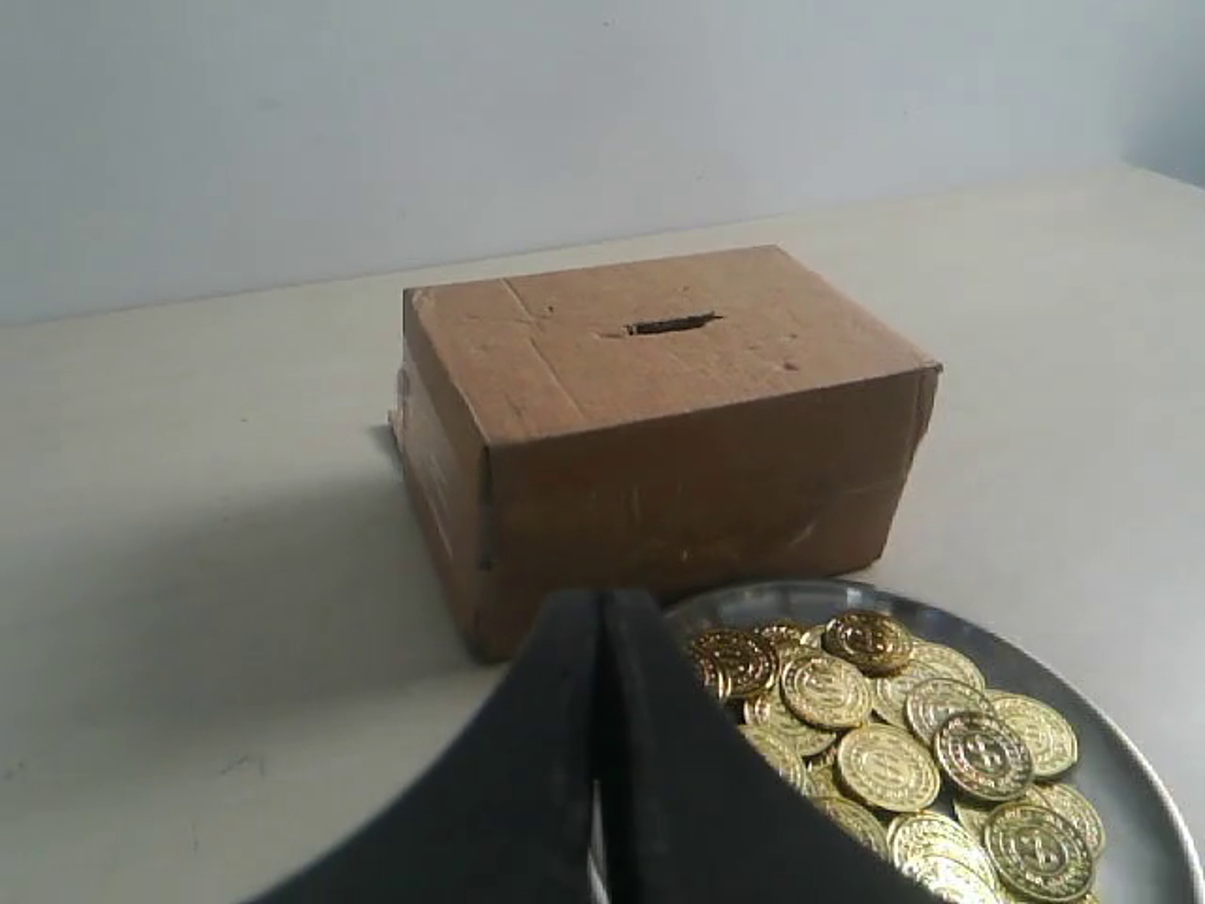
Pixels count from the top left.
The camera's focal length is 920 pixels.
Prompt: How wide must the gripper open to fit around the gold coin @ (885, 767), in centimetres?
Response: about 3.5 centimetres

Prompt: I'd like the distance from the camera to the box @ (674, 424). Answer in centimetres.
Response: about 33.6 centimetres

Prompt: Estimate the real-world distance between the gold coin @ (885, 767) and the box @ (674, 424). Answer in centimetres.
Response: about 14.0 centimetres

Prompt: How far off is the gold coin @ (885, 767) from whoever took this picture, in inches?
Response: about 12.8 inches

